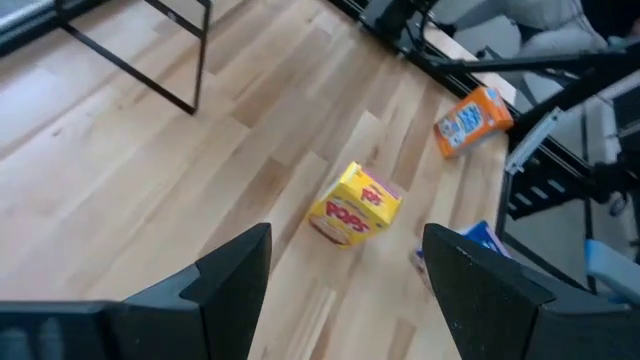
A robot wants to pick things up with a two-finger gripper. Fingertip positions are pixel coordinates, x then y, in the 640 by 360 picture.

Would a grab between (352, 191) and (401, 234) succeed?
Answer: No

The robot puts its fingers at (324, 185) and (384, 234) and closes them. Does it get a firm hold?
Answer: Yes

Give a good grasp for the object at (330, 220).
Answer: [[328, 179], [383, 234]]

